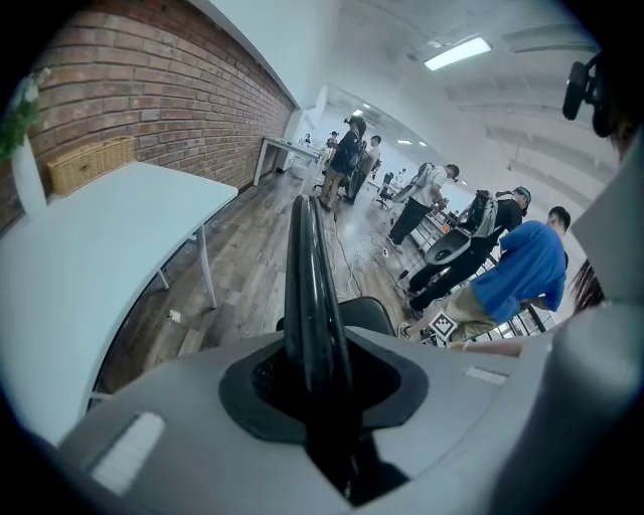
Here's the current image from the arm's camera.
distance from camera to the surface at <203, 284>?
83.7 cm
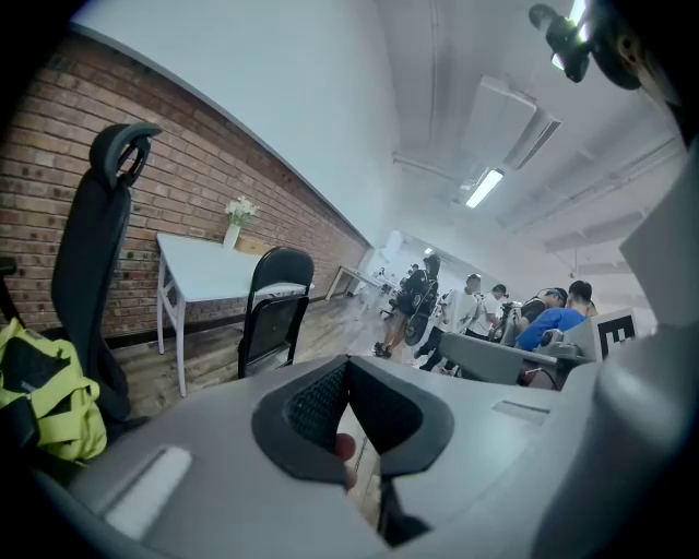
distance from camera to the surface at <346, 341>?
210.1 cm
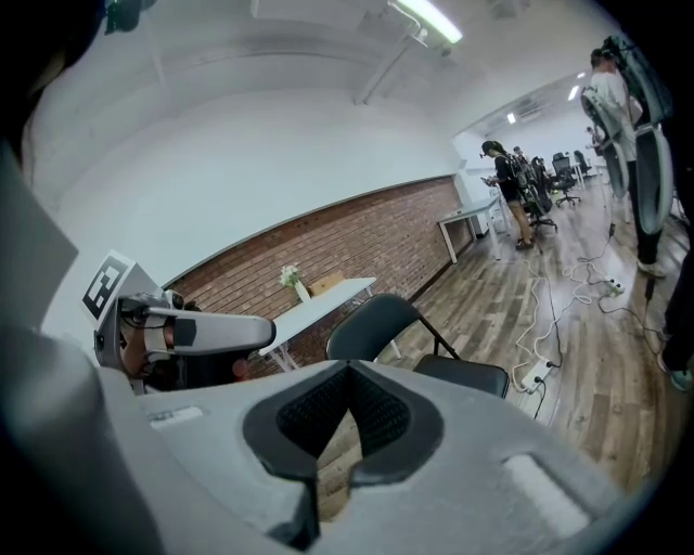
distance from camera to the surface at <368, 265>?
171.7 cm
